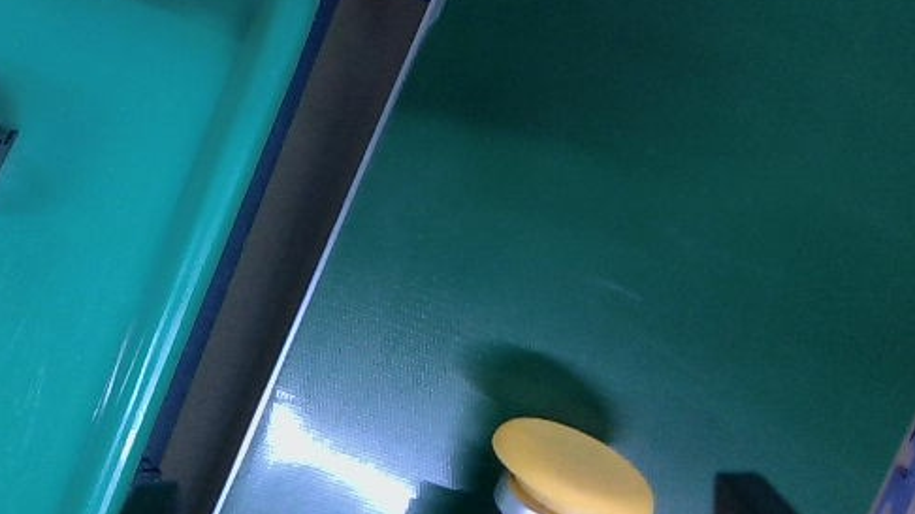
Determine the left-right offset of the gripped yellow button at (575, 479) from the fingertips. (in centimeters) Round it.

Estimate: 3 cm to the right.

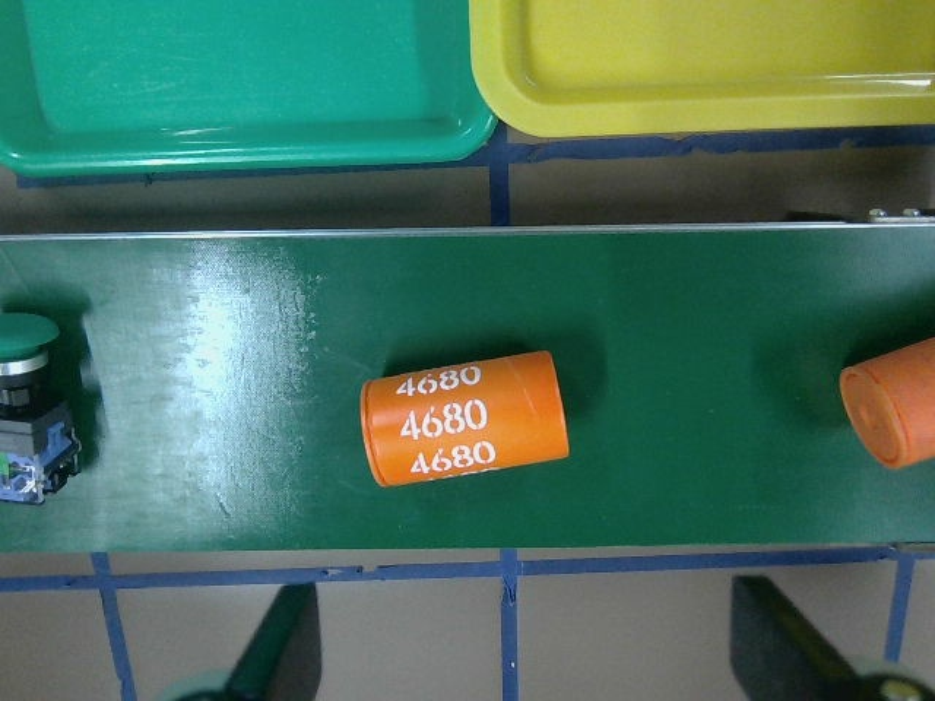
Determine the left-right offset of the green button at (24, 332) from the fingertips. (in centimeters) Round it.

Estimate: 20 cm to the left.

